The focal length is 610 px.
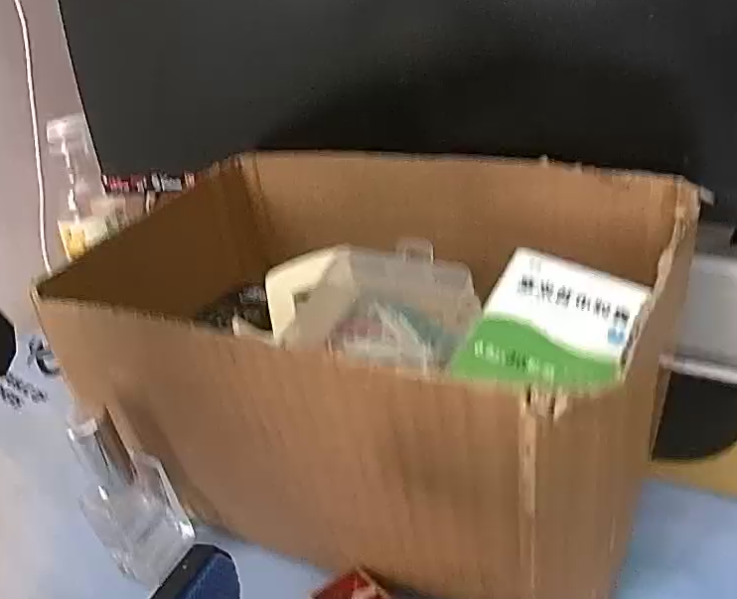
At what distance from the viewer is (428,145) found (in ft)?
0.929

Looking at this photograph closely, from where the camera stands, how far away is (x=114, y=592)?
21.5 centimetres

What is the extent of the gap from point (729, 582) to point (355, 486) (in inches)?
5.49

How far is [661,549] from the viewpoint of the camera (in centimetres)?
19.4

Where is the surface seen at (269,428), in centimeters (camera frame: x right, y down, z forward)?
(-2.9, 3.6, 17.0)

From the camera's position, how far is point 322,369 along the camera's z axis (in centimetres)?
14.5

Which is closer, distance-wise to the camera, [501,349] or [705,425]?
[501,349]

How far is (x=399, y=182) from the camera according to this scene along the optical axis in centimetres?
29.1

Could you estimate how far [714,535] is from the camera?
0.192 metres

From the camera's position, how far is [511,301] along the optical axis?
17.9 centimetres

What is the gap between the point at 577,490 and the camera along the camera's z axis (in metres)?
0.131

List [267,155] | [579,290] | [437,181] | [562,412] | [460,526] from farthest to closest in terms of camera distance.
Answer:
[267,155], [437,181], [579,290], [460,526], [562,412]

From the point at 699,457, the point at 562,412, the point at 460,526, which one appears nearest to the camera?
the point at 562,412

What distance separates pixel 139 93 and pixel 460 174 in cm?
21.3

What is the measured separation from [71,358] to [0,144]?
1.030ft

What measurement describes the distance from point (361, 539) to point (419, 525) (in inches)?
1.12

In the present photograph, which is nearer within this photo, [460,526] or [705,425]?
[460,526]

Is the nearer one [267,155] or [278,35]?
[278,35]

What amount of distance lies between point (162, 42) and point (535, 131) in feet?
0.714

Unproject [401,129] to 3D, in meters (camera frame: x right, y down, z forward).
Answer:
(0.014, -0.081, 0.286)

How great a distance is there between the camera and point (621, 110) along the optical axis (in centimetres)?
23.2

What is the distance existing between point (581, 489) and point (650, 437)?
0.075 metres

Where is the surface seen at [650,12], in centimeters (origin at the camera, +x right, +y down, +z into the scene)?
(10.3, -11.7, 20.4)
